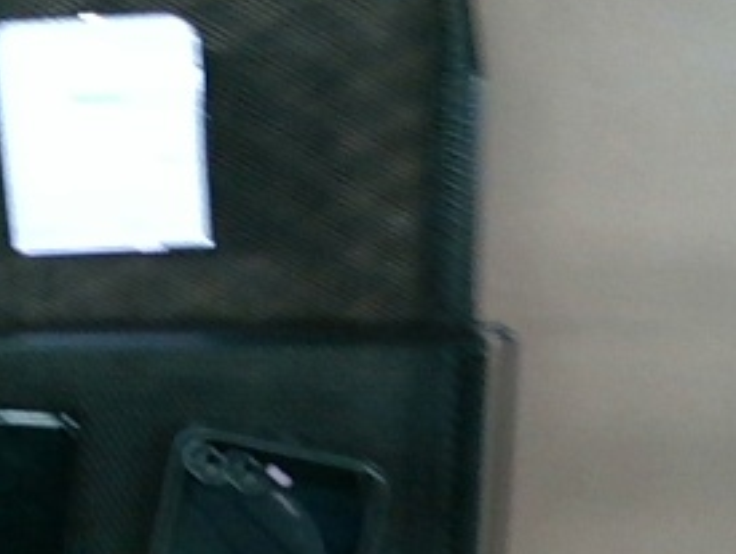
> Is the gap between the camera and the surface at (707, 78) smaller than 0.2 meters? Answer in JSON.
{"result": false}
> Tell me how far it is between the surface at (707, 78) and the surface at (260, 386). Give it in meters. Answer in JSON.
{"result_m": 0.245}
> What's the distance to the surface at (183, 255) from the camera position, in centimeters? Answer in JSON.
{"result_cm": 47.1}
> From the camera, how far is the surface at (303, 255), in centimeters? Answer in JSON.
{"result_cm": 47.6}
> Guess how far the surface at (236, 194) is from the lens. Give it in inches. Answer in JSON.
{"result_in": 18.5}
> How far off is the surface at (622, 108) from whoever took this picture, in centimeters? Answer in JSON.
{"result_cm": 48.0}
